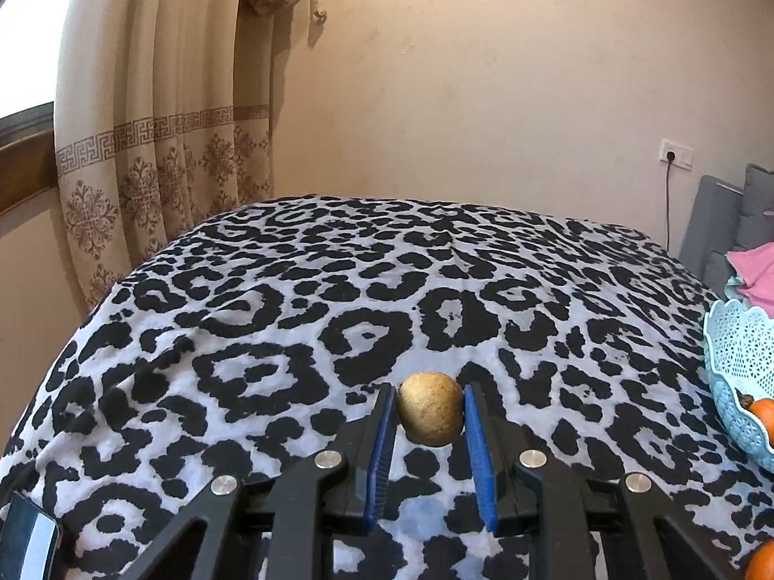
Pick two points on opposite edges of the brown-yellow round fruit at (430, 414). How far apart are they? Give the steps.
True span ~ 2.7 cm
Edges: (430, 372), (430, 446)
Span in pixels = 446 - 372 = 74 px
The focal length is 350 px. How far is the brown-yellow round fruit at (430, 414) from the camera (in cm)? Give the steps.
Depth = focal length * true span / span in pixels = 350 * 2.7 / 74 = 12.8 cm
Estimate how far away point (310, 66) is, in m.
0.950
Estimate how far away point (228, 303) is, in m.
0.262
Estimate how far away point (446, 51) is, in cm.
92.7
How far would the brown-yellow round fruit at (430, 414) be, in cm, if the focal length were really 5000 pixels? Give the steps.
Depth = focal length * true span / span in pixels = 5000 * 2.7 / 74 = 182.4 cm
